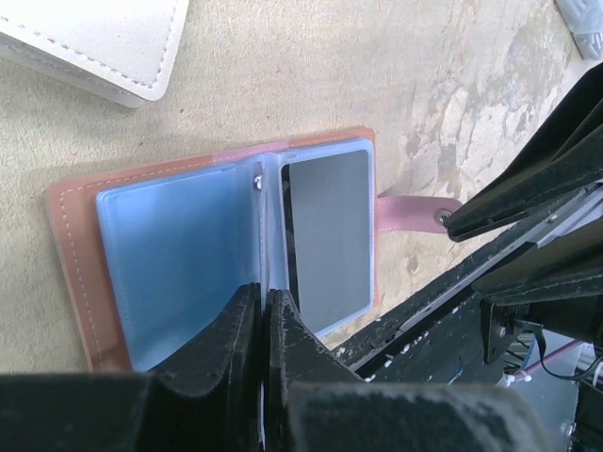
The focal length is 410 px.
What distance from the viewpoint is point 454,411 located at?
3.1 cm

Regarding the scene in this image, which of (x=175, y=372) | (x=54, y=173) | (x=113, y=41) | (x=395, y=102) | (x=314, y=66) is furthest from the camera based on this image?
(x=395, y=102)

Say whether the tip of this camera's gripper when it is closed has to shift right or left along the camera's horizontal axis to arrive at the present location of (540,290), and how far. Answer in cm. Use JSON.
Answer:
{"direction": "right", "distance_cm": 8.6}

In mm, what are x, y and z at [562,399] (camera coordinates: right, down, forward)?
(408, 272, 643)

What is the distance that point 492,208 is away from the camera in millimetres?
127

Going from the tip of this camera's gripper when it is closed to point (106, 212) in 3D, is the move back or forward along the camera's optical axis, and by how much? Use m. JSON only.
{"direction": "back", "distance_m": 0.023}

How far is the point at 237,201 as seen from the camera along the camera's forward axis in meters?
0.161

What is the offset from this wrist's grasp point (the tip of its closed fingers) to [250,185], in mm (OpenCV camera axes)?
(-8, -41, 17)

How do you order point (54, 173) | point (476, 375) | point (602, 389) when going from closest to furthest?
point (54, 173) → point (476, 375) → point (602, 389)

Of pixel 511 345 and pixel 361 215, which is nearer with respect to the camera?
pixel 361 215

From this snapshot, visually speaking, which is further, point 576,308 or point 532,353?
point 532,353

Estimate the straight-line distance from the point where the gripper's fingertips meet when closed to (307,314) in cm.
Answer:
5.4

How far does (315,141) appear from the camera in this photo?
0.643 ft

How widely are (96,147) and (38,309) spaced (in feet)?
0.182

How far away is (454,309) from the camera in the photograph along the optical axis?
0.332 metres

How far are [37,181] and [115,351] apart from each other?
63 mm

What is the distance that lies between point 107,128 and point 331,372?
107mm

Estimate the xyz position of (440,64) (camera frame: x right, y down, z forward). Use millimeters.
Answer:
(87, -101, 257)

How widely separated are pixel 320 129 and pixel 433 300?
0.182 m

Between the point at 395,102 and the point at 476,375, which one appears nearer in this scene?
the point at 395,102

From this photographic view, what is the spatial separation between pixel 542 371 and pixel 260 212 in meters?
0.520

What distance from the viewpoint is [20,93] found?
0.113m

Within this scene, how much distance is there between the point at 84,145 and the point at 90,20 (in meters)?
0.043

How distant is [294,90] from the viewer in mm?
182

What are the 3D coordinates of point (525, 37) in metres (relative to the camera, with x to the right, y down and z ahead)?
(0.181, -0.153, 0.335)

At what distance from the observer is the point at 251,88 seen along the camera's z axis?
166mm

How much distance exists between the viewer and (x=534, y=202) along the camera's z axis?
11.9cm
